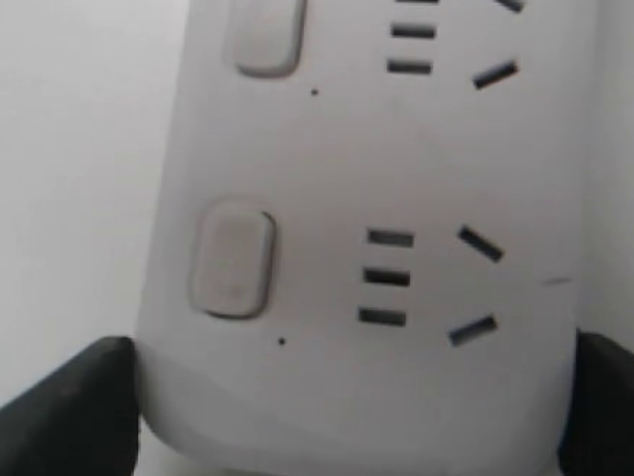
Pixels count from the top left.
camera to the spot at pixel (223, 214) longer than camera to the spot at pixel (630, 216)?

no

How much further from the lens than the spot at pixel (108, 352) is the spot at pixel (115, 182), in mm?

50

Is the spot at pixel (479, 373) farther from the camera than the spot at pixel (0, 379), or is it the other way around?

spot at pixel (0, 379)

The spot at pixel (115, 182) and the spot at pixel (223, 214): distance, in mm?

51

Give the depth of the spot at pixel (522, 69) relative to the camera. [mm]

114

